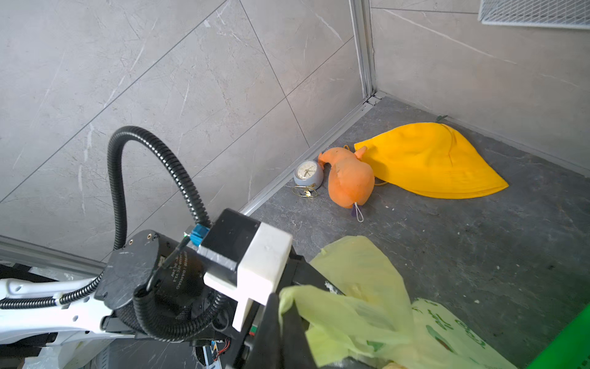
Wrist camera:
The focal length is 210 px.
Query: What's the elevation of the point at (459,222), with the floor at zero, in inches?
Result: 0.0
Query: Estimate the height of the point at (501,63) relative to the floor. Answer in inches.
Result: 5.8
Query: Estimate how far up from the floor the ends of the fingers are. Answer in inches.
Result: 15.9
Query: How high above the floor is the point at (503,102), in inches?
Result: 2.9
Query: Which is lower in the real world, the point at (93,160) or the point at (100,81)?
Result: point at (93,160)
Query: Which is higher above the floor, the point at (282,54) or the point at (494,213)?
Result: point at (282,54)
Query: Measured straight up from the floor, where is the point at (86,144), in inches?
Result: 15.6
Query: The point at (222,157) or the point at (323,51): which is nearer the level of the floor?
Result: point at (222,157)
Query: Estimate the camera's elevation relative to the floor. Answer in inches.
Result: 19.7
